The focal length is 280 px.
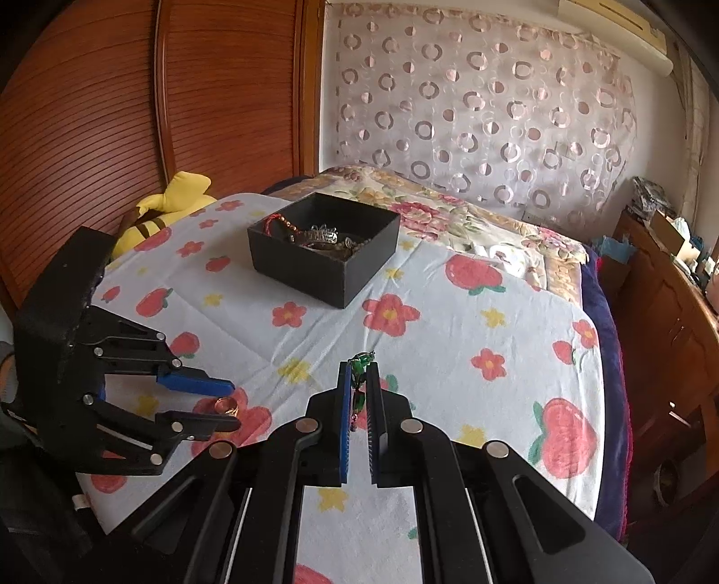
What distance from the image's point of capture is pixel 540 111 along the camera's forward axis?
3.918 ft

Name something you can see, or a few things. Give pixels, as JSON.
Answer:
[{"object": "black jewelry box", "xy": [326, 245]}]

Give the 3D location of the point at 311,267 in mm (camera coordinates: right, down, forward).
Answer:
(-45, -34, 259)

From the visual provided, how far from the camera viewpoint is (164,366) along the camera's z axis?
0.528 feet

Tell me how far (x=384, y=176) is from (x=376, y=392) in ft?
4.660

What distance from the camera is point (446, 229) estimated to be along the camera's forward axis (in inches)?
40.11

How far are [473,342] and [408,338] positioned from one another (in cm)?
6.5

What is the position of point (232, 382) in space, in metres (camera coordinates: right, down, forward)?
(-0.097, 0.061, 0.191)

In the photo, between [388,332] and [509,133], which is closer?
[388,332]

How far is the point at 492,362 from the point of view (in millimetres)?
231

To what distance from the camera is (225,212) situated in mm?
447

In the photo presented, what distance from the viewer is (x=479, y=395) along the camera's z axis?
20.6 centimetres

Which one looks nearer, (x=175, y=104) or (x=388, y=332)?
(x=388, y=332)

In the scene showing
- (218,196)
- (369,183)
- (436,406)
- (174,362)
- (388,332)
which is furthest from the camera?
(369,183)

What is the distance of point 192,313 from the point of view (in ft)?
0.848

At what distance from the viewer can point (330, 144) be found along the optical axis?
2.101m

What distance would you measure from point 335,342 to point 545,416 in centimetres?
20.3

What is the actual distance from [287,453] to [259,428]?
0.437ft
